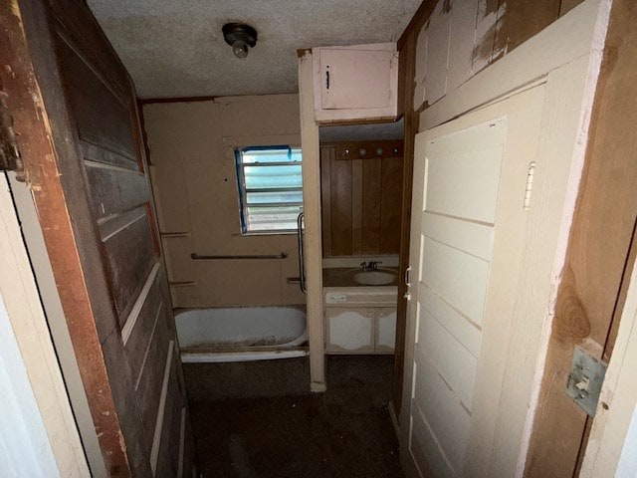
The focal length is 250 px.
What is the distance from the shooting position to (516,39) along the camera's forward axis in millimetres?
650

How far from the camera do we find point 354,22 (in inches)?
49.0

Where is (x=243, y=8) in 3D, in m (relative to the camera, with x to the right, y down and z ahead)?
(-0.33, -1.01, 1.10)

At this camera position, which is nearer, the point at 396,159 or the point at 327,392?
the point at 327,392

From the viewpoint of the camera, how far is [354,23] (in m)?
1.25

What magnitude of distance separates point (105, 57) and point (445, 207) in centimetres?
129

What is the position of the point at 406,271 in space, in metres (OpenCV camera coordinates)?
(0.49, 0.18, 1.41)

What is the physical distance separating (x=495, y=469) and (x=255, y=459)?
1427 mm

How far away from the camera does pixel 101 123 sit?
0.70m

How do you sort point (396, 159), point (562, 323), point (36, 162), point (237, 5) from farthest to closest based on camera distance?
point (396, 159), point (237, 5), point (562, 323), point (36, 162)

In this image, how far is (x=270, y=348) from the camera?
2.28 metres

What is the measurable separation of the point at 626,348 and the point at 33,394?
96 cm

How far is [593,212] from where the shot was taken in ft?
1.61

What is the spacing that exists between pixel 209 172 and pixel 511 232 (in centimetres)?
248

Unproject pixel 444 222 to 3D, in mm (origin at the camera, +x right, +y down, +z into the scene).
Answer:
(499, -65, 1000)

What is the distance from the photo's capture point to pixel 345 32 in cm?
133

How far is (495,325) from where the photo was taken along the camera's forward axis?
751mm

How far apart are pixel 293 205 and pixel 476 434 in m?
2.27

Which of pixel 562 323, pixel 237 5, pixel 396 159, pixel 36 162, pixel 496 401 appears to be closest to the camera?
pixel 36 162

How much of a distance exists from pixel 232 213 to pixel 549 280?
2468 millimetres

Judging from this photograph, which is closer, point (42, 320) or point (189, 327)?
point (42, 320)

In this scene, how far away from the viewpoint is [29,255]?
1.38ft

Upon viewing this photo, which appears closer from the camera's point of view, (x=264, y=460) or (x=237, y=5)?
(x=237, y=5)
